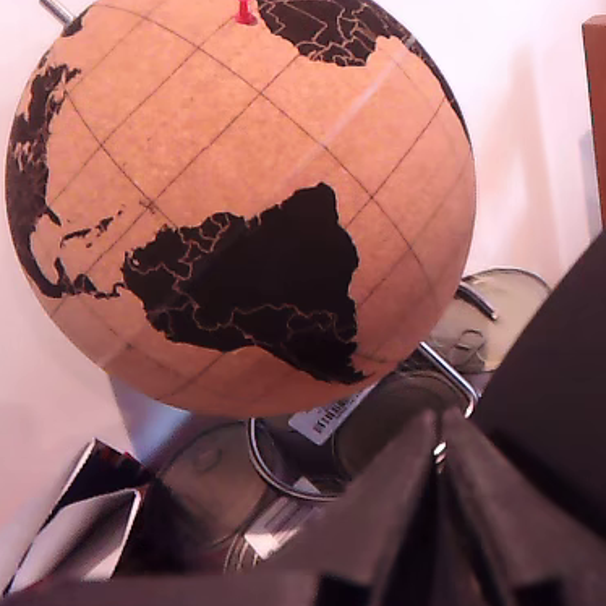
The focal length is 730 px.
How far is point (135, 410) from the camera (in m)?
0.55
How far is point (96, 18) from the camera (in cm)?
32.8
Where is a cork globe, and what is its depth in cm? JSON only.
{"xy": [234, 183], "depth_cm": 30.2}
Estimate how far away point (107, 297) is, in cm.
32.1
